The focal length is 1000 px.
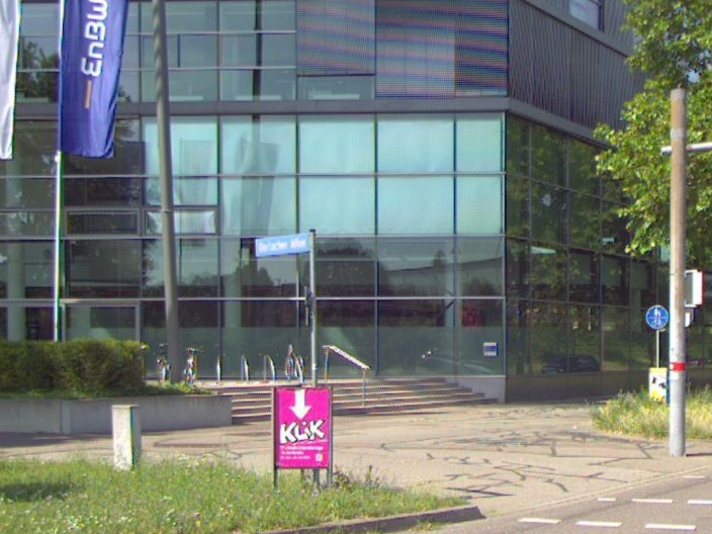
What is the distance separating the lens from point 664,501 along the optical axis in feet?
36.9

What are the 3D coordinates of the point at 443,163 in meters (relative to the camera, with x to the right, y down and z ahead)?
(2.91, -3.24, 33.08)

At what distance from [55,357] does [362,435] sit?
6.96m

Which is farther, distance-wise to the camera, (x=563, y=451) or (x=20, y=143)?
(x=20, y=143)

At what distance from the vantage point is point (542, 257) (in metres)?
46.2

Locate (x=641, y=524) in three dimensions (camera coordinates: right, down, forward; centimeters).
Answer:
(290, 250, 978)

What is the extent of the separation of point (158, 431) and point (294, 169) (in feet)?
52.3

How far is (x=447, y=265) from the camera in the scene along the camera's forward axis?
32.6 m

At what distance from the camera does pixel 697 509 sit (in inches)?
420

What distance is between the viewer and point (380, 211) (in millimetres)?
33385

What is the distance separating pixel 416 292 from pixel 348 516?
2303 centimetres

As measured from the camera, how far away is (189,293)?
109ft

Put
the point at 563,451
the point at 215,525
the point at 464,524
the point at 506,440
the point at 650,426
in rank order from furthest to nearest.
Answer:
the point at 650,426 → the point at 506,440 → the point at 563,451 → the point at 464,524 → the point at 215,525

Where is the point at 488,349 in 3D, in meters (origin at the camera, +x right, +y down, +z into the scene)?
(4.39, 2.61, 32.45)

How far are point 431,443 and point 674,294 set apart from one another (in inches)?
197

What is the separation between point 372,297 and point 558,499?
21122mm

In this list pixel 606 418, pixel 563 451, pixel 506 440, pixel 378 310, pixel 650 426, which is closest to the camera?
pixel 563 451

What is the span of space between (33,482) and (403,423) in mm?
11511

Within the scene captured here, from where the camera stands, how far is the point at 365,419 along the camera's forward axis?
74.5ft

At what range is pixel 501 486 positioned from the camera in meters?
12.5

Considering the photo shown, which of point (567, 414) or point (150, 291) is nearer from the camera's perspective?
point (567, 414)

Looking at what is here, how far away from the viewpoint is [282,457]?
437 inches

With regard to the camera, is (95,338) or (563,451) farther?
(95,338)
